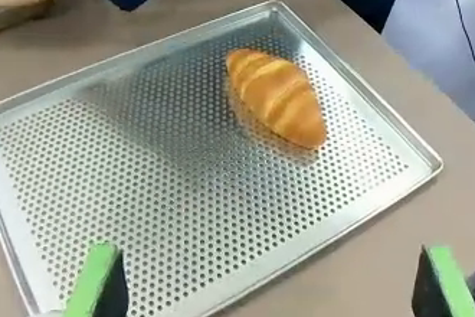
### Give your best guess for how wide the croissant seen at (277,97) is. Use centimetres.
Around 6.5 centimetres, I'd say.

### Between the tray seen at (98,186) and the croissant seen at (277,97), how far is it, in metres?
Best guess: 0.192 metres.

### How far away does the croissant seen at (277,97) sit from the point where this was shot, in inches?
The croissant seen at (277,97) sits about 19.9 inches away.

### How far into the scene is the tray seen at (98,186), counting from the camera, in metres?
Depth: 0.472 metres.

